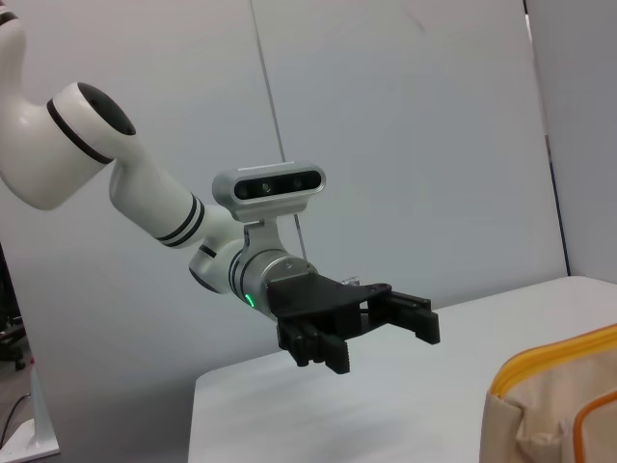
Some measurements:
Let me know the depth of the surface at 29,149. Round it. about 46 centimetres
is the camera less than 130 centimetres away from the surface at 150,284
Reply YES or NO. YES
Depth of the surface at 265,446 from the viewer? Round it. about 57 centimetres
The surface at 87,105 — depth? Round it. about 48 centimetres
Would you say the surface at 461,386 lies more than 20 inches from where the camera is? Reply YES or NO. YES
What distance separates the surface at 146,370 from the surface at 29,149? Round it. about 45 centimetres
